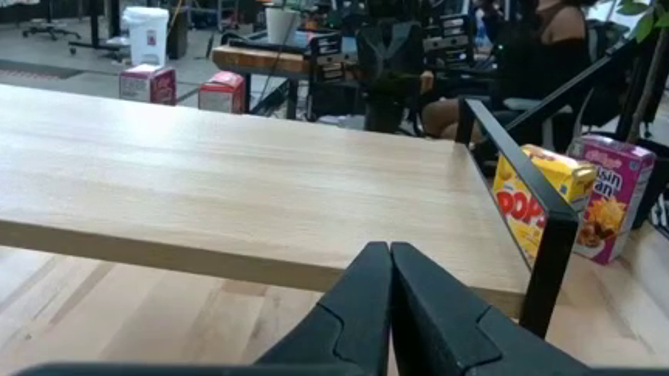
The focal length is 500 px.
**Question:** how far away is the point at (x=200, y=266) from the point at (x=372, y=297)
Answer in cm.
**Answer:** They're about 13.1 cm apart.

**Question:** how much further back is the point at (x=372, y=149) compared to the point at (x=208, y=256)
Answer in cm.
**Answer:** Something like 14.7 cm.

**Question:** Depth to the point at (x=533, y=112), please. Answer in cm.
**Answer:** I'd say 71.7 cm.

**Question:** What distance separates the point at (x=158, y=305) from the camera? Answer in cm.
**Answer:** The depth is 39.9 cm.

